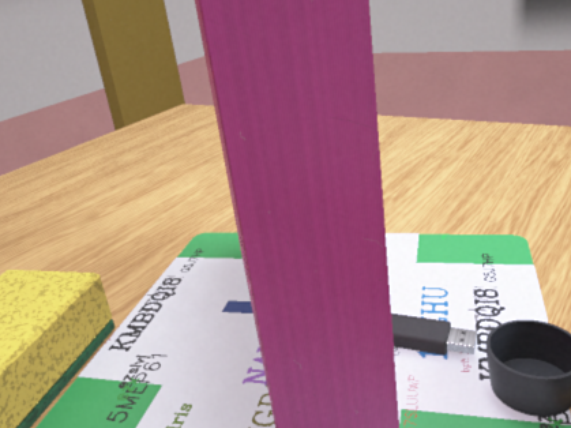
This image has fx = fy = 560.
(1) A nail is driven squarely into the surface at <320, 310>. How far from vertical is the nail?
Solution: roughly 90 deg
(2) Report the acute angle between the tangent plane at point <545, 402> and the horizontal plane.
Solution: roughly 84 deg
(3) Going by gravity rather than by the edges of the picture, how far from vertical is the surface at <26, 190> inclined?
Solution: roughly 90 deg
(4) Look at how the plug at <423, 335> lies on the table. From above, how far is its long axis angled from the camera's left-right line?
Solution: roughly 24 deg
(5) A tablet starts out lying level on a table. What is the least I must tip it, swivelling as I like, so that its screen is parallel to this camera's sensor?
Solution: roughly 65 deg
